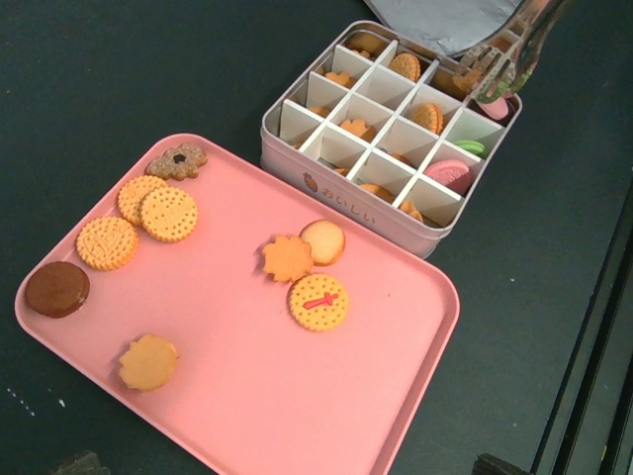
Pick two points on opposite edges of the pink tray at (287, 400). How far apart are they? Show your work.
Real span: about 30.5 cm
Edge pixels: (74, 226), (411, 418)
Span in the image = sqrt((411 - 74)^2 + (418 - 226)^2) = 388 px
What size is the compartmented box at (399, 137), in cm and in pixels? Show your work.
Real span: about 18.4 cm
Edge pixels: (297, 79), (477, 181)
Span in the image = sqrt((477 - 297)^2 + (181 - 79)^2) = 207 px
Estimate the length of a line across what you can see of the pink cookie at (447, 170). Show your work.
Real span: about 3.7 cm
Edge pixels: (434, 163), (471, 184)
Span in the image = sqrt((471 - 434)^2 + (184 - 163)^2) = 43 px
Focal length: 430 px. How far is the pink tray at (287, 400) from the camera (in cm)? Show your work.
Depth = focal length * real span / span in the image = 430 * 30.5 / 388 = 33.8 cm
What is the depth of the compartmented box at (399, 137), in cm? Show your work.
Depth = focal length * real span / span in the image = 430 * 18.4 / 207 = 38.2 cm
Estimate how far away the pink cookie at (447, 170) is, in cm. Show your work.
Depth = focal length * real span / span in the image = 430 * 3.7 / 43 = 37.0 cm
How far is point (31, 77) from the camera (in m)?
0.44
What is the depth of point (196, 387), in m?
0.32
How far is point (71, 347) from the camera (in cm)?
32.3
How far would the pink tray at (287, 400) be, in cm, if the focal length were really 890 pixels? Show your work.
Depth = focal length * real span / span in the image = 890 * 30.5 / 388 = 70.0 cm
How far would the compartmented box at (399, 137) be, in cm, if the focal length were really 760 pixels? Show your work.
Depth = focal length * real span / span in the image = 760 * 18.4 / 207 = 67.6 cm
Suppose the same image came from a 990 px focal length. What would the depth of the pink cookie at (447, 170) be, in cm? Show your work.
Depth = focal length * real span / span in the image = 990 * 3.7 / 43 = 85.2 cm
